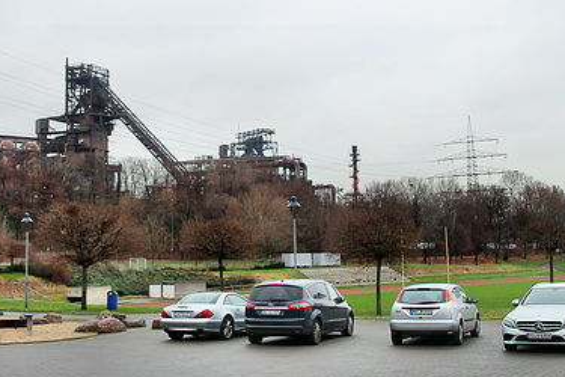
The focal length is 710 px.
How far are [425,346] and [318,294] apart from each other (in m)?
3.09

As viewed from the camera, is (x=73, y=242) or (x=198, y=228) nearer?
(x=73, y=242)

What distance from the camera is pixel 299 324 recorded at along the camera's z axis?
61.8 feet

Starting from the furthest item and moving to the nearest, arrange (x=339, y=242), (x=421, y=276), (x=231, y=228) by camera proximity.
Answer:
(x=421, y=276)
(x=231, y=228)
(x=339, y=242)

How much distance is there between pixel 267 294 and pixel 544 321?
683cm

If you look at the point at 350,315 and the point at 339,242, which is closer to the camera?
the point at 350,315

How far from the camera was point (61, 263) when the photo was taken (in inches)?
2227

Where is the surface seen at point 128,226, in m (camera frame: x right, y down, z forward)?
(-8.30, 2.08, 37.62)

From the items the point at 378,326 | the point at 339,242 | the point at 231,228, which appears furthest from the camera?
the point at 231,228

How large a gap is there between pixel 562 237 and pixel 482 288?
8.29 m

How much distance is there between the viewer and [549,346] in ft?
57.3

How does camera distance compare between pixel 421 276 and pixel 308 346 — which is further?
pixel 421 276

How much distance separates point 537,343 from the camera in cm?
1661

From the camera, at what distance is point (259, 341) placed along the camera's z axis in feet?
65.5

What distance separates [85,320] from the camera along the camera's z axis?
91.3 feet

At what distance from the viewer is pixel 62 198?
74.8 m

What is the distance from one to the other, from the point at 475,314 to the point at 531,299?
3178mm

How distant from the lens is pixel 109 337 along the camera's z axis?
72.6ft

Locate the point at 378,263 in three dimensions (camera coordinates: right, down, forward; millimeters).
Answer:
(3844, 2992, 29192)

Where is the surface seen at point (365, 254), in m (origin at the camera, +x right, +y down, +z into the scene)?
(3.29, 2.62, 29.04)

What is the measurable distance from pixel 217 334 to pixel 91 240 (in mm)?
11356

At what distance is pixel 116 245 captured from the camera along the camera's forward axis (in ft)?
102

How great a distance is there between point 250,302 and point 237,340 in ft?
7.35
